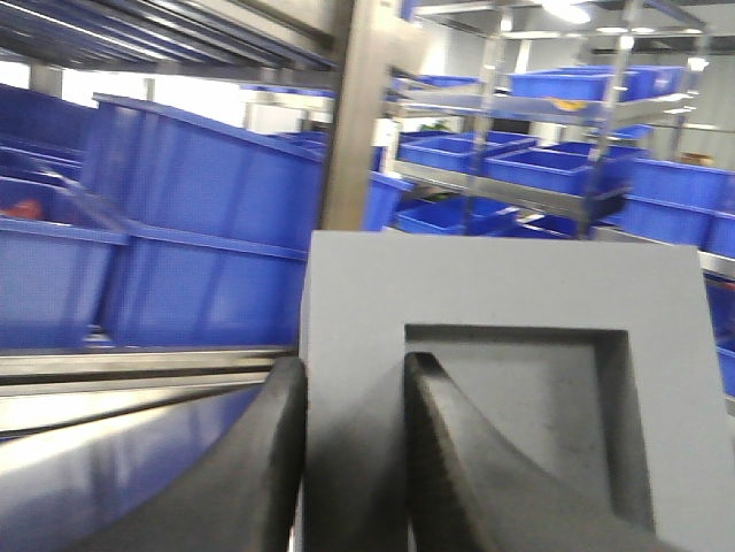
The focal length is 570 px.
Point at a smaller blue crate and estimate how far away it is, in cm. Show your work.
Pixel: (662, 221)
Opposite edges: (621, 214), (707, 229)
Span in the image = sqrt((707 - 621)**2 + (229 - 214)**2) = 87 px
Physical span ~ 34.3 cm
Depth = focal length * physical span / span in the image = 570 * 34.3 / 87 = 224.7 cm
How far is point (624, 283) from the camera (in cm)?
13.4
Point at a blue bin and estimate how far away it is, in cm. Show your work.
Pixel: (177, 169)
Opposite edges: (193, 231), (212, 121)
Span in the image = sqrt((212 - 193)**2 + (231 - 121)**2) = 112 px
Physical span ~ 15.5 cm
Depth = focal length * physical span / span in the image = 570 * 15.5 / 112 = 78.9 cm
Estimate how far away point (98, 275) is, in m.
0.729
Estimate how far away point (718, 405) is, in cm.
12.7
